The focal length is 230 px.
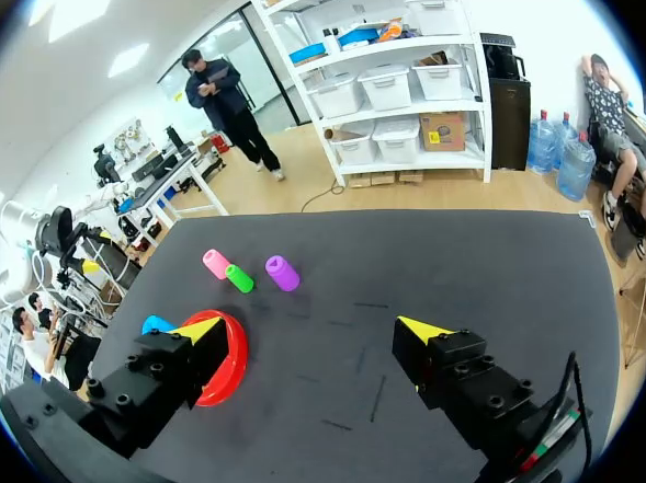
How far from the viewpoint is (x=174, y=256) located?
59.3 cm

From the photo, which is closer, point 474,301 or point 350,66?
point 474,301

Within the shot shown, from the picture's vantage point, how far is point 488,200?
3.817 ft

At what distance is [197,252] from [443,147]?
1.55 meters

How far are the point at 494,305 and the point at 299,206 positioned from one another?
167.6 cm

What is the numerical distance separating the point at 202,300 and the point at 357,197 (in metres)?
1.37

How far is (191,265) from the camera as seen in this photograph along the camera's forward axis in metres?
0.53

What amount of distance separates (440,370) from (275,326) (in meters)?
0.29

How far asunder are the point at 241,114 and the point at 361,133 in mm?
1098

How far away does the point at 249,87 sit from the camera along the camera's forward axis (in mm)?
3006

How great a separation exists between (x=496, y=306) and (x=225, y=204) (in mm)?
2585

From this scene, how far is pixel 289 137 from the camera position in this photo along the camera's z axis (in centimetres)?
306.6

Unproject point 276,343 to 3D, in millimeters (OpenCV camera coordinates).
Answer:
(-65, 146, 304)

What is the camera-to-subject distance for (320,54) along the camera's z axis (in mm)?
1041

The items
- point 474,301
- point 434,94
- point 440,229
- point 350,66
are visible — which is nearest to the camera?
point 474,301

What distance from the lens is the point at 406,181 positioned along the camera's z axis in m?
1.54

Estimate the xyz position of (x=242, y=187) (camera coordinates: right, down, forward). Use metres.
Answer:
(-0.912, -0.615, 2.493)

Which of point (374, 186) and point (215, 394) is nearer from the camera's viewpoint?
point (215, 394)

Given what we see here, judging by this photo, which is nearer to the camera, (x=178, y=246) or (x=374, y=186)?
(x=178, y=246)

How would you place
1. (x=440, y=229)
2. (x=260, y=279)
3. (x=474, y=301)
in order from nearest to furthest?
(x=474, y=301) → (x=440, y=229) → (x=260, y=279)

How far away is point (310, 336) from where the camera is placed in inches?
11.58

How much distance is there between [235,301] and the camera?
0.39m

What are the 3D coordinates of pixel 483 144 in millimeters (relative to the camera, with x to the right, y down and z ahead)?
(1113, -673, 1220)
